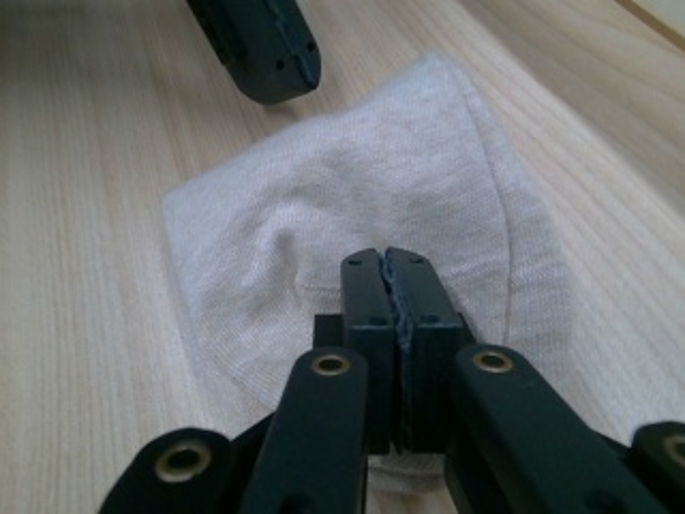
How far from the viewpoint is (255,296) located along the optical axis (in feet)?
0.32

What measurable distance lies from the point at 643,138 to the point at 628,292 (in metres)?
0.05

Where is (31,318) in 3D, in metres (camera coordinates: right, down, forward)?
(-0.094, 0.018, 0.140)

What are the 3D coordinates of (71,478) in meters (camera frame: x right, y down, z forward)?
(-0.067, 0.055, 0.115)

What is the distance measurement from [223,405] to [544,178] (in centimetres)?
10.7

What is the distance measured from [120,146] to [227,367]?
109mm

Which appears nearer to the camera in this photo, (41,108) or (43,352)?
(43,352)

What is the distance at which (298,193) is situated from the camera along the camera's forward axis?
0.10 metres

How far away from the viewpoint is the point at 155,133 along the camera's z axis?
0.17m

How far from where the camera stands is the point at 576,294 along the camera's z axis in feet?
0.38

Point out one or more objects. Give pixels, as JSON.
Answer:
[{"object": "fabric", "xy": [339, 183]}]

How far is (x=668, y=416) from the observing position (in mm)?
100

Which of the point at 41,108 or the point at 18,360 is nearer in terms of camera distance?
the point at 18,360

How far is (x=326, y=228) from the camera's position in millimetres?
101

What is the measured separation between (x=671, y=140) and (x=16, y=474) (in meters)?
0.20

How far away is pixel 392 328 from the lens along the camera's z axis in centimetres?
6.8

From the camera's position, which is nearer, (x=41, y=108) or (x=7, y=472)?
(x=7, y=472)

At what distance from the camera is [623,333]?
10.9 centimetres
